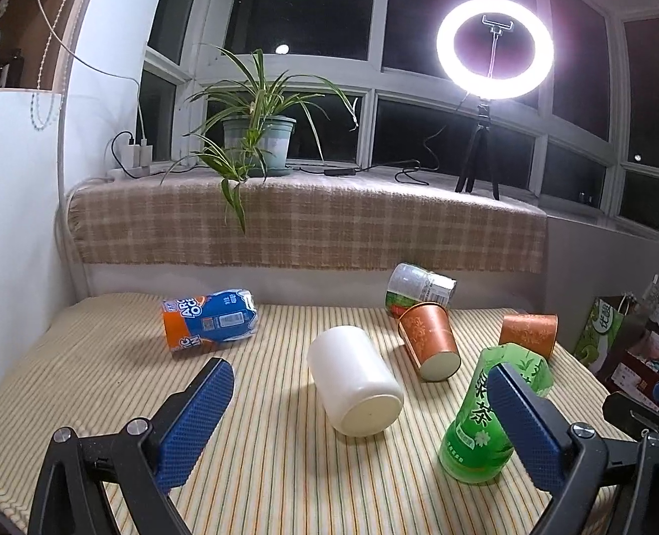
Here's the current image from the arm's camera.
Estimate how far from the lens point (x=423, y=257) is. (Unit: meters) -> Roughly 0.513 m from the viewpoint.
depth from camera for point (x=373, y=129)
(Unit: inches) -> Maybe 45.4 in.
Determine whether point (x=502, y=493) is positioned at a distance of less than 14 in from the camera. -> yep
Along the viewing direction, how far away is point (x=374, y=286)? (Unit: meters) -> The camera is 0.524 m from point (x=374, y=286).
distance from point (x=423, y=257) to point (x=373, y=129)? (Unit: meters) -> It comes to 0.839 m.
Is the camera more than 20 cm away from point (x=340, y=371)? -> yep
